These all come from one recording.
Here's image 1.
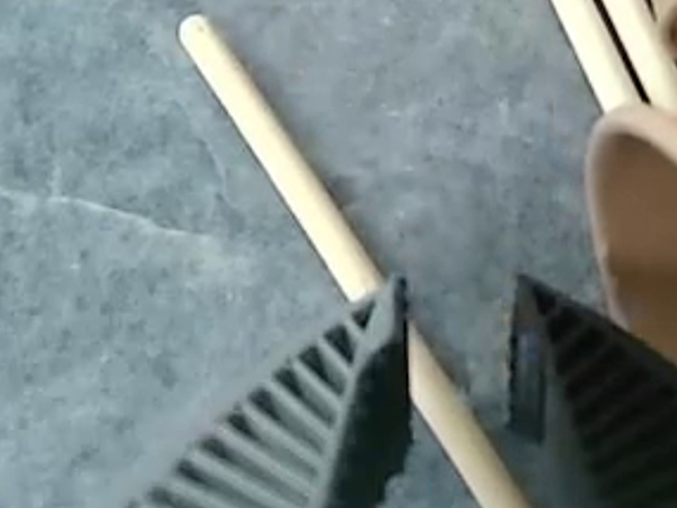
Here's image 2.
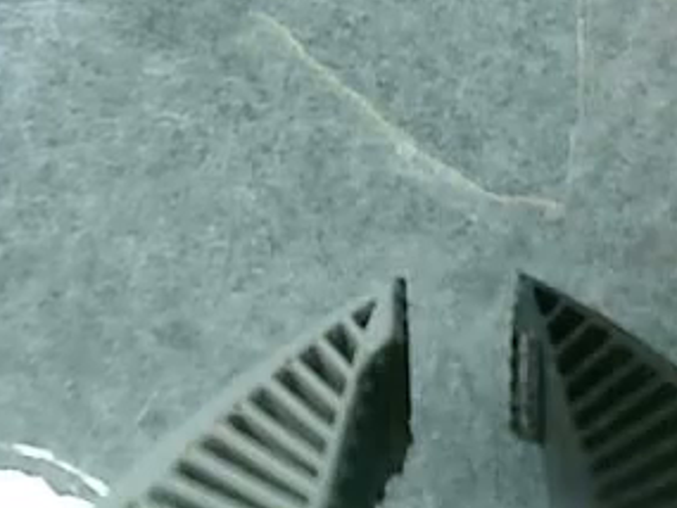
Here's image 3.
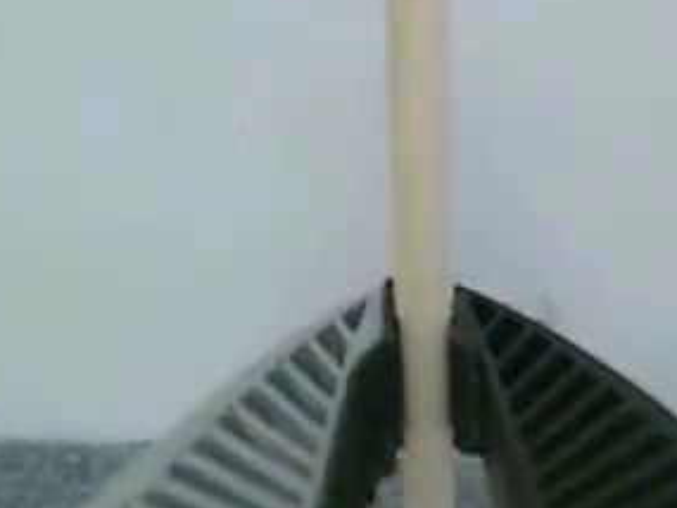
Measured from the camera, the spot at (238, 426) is 10.5 cm away.
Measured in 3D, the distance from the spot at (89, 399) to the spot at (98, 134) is 10.8 cm.
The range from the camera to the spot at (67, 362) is 39.0 cm.
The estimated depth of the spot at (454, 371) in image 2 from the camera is 15.6 cm.
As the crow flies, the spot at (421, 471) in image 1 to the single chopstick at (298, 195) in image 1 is 4.2 cm.
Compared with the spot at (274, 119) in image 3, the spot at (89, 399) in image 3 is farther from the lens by 6.5 cm.
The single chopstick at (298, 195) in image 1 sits 15.5 cm from the camera.
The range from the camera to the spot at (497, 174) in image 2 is 16.0 cm.
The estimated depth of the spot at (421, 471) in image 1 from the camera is 14.7 cm.
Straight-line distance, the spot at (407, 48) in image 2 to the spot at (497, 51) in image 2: 1.4 cm.
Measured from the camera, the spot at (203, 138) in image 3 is 33.9 cm away.
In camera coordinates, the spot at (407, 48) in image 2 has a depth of 16.6 cm.
